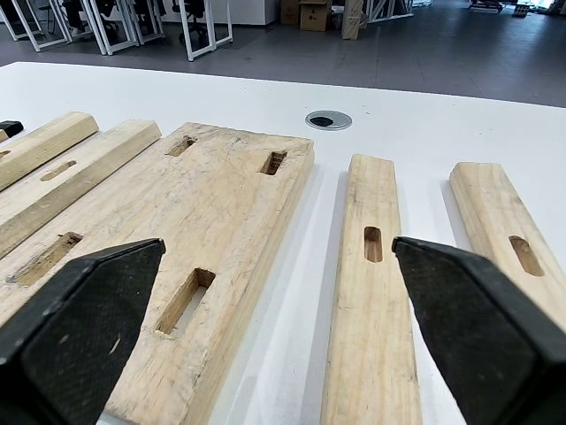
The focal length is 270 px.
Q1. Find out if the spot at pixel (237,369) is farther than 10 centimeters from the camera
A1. yep

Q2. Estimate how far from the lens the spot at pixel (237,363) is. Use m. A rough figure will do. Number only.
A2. 0.14

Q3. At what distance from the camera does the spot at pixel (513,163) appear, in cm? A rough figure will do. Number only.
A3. 27

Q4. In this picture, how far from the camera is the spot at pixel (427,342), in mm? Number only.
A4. 77

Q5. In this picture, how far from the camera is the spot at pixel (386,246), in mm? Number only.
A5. 164

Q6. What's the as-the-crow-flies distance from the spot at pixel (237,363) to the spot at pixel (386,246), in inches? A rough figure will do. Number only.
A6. 4

